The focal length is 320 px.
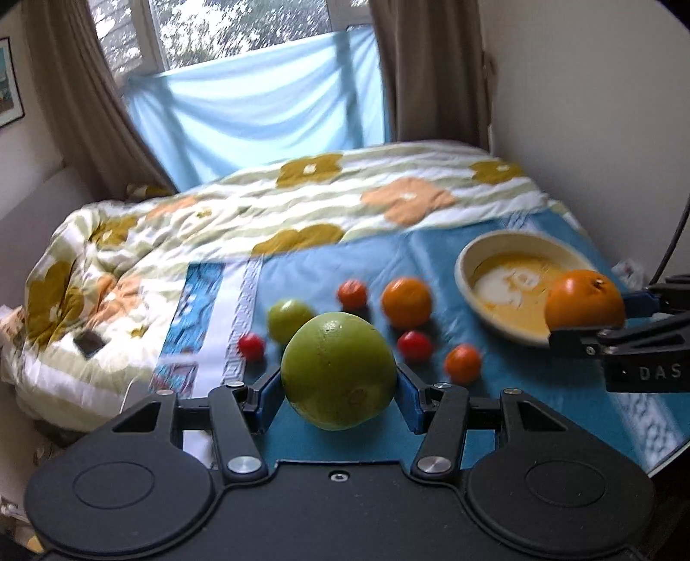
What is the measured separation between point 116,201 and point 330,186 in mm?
1282

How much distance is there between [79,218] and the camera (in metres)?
0.840

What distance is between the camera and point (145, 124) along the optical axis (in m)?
1.297

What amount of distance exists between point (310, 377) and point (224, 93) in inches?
66.12

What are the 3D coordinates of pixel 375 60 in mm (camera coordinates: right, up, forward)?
(180, 1189, 1279)

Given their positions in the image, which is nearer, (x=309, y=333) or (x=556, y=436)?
(x=556, y=436)

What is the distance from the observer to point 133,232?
104.3 centimetres

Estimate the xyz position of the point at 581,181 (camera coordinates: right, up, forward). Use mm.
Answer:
(845, 410, 832)

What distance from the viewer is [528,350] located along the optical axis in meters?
0.300

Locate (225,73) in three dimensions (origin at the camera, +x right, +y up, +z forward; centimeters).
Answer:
(-56.5, 111.3, 122.8)

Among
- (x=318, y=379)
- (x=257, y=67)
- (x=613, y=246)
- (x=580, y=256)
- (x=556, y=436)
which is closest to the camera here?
(x=556, y=436)

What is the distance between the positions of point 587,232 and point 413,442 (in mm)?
1085

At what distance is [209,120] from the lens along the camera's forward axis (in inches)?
54.07

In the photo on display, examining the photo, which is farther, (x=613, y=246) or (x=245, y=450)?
(x=613, y=246)

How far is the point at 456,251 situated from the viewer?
1.446 feet

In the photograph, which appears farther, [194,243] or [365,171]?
[365,171]

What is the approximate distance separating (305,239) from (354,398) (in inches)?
30.22

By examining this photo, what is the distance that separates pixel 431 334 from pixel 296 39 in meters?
1.581

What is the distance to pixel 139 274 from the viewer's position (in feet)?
2.974

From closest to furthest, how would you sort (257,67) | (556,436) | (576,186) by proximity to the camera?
(556,436), (576,186), (257,67)

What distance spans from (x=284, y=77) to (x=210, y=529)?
170.4 centimetres

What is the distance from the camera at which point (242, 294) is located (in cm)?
44.3

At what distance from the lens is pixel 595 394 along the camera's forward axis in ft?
0.801
